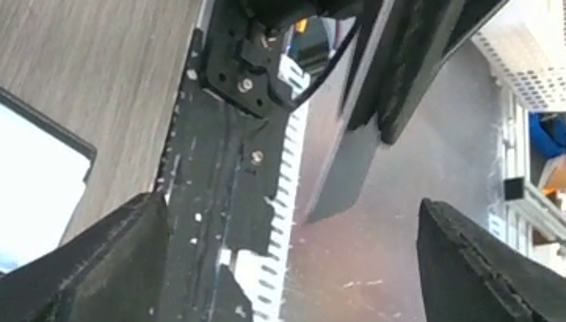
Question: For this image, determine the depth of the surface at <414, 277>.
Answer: 0.66 meters

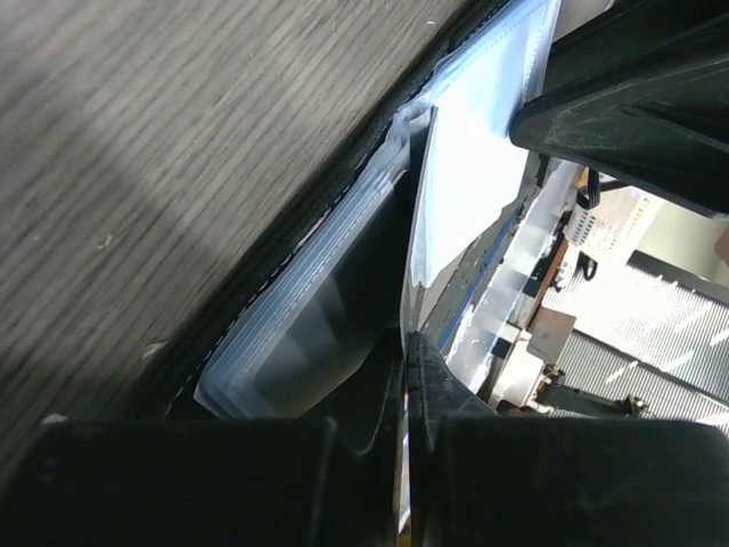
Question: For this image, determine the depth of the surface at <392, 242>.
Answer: 0.12 meters

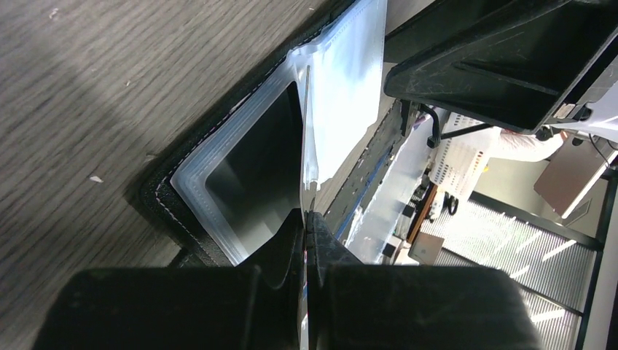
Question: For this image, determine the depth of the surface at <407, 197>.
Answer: 0.76 meters

